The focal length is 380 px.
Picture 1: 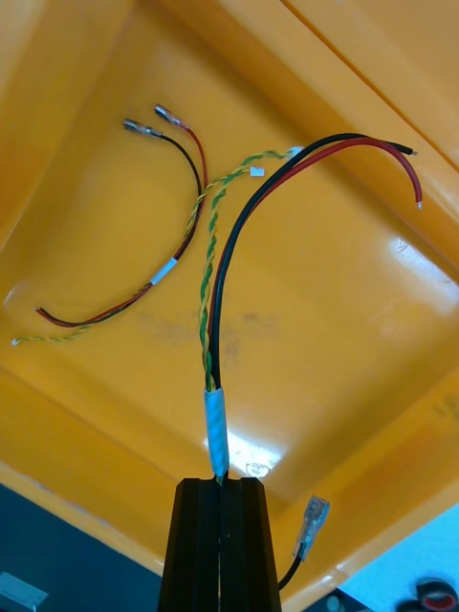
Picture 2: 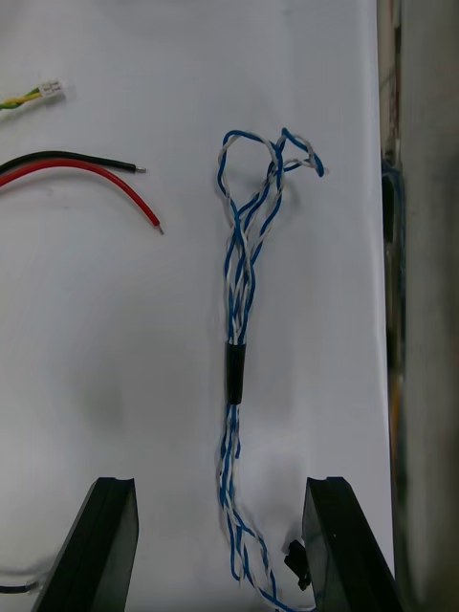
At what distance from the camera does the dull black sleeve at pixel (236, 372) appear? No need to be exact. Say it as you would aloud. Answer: Five inches
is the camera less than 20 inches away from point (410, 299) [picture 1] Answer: Yes
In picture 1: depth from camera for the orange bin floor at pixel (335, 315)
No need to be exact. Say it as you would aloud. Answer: Ten inches
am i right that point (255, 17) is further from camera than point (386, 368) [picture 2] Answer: No
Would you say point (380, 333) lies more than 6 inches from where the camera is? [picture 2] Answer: No
